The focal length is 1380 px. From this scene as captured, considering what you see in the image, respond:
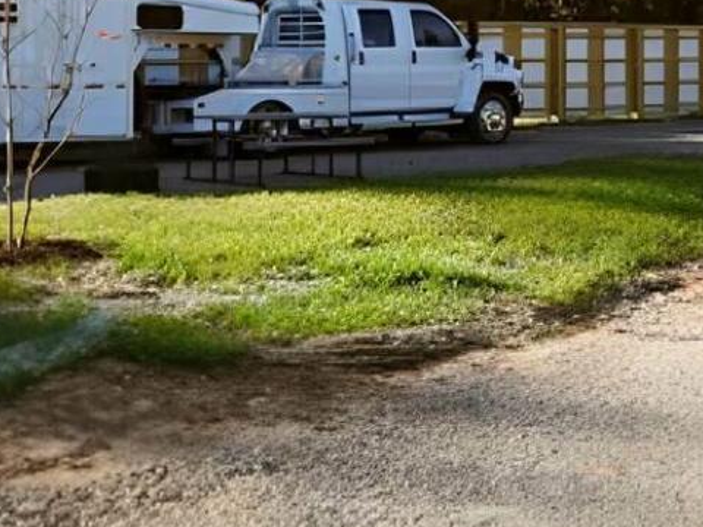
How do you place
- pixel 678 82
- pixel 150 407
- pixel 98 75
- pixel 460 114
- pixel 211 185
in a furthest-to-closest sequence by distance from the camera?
pixel 678 82 > pixel 460 114 > pixel 98 75 > pixel 211 185 > pixel 150 407

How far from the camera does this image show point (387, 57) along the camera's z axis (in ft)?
66.3

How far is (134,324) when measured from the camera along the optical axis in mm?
7587

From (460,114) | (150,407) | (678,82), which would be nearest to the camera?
(150,407)

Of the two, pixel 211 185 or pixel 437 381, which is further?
pixel 211 185

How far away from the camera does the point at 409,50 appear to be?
67.2 ft

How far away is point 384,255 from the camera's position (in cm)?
968

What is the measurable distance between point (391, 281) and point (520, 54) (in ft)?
65.3

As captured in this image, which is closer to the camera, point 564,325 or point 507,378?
point 507,378

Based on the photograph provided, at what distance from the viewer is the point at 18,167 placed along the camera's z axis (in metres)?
17.2

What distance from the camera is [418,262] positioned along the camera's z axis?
945cm

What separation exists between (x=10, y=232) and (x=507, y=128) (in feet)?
43.9

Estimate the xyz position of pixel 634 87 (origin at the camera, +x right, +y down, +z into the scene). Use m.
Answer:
(6.09, -3.81, 29.96)

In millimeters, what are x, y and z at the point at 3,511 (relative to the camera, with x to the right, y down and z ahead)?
(-1244, 886, 4934)

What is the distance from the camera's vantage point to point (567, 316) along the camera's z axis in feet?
28.4

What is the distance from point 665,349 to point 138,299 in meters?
3.17

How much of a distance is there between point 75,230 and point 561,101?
19496mm

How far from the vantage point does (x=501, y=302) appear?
8.79 metres

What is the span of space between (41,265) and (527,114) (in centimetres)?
2062

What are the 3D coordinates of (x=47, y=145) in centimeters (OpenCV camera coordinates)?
(-398, -154, 1777)

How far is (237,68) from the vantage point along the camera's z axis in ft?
65.6

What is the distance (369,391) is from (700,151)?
13.3m

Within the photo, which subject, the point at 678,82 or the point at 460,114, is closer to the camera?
the point at 460,114
